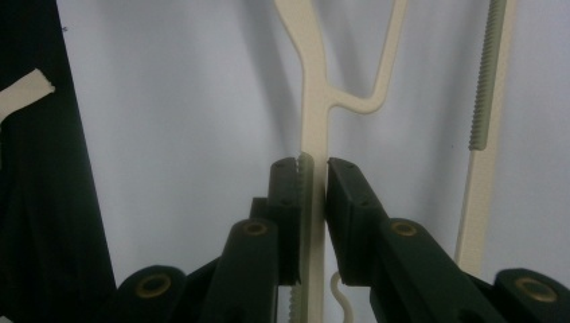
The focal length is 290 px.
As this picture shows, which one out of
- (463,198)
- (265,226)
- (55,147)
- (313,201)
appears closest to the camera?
(265,226)

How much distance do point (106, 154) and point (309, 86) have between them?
5.18 inches

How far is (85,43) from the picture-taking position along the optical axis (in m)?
0.179

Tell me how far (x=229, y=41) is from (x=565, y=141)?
0.189 m

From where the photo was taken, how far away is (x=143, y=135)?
0.168 metres

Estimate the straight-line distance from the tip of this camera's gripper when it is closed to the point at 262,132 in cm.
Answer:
6.0

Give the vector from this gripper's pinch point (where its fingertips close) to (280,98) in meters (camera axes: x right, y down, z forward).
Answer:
(-0.011, -0.042, 0.053)

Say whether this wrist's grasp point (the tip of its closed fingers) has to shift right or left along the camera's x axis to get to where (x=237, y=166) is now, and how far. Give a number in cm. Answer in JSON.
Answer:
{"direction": "left", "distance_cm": 3.5}

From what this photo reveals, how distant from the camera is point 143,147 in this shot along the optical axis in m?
0.167

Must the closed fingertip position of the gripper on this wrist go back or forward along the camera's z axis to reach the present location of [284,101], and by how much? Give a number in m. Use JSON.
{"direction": "forward", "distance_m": 0.052}

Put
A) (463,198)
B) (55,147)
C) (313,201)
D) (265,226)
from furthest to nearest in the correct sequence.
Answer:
(55,147)
(463,198)
(313,201)
(265,226)

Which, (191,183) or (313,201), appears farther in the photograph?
(191,183)

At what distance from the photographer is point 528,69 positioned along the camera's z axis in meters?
0.156

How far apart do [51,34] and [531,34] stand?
0.281m

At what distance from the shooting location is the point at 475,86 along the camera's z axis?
0.158m

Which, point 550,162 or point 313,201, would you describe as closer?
point 313,201

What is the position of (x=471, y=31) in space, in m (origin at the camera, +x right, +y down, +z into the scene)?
(0.104, -0.073, 0.162)

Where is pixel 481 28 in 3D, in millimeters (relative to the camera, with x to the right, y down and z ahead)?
(110, -74, 162)

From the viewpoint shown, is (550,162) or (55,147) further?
(55,147)

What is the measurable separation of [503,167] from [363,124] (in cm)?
7.4

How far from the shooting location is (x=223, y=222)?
15.8 cm

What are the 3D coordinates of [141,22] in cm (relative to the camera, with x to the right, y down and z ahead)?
(-8.8, -8.5, 17.8)

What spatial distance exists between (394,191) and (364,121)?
4.1 centimetres

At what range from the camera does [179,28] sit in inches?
6.91

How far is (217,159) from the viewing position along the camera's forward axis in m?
0.163

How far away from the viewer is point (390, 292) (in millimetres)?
62

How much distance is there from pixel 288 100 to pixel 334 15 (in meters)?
0.057
